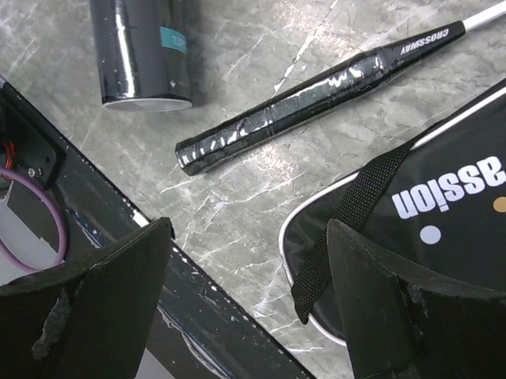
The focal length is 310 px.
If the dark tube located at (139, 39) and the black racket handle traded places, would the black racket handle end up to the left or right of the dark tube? left
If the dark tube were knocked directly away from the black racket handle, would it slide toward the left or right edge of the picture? left
